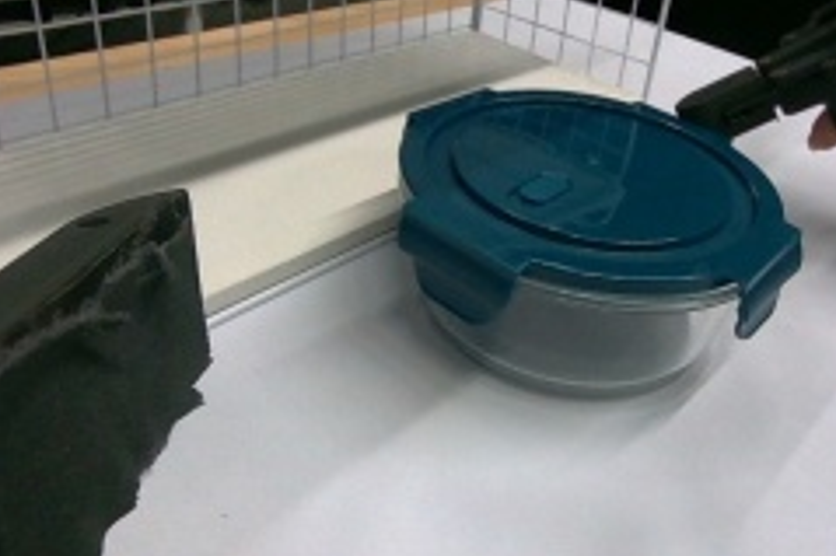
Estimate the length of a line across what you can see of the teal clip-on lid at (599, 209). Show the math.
Actual size ≈ 13.4 cm
Edge pixels: (408, 200), (782, 219)
Apparent size = √((782 − 408)² + (219 − 200)²) = 374 px
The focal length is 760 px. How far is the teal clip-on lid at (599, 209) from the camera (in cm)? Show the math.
Depth = focal length × actual size ÷ apparent size = 760 × 13.4 ÷ 374 = 27.2 cm
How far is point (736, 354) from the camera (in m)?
0.314
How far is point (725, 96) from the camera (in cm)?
34.2
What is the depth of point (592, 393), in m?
0.279
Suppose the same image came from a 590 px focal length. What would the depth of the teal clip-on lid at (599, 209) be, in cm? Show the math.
Depth = focal length × actual size ÷ apparent size = 590 × 13.4 ÷ 374 = 21.1 cm
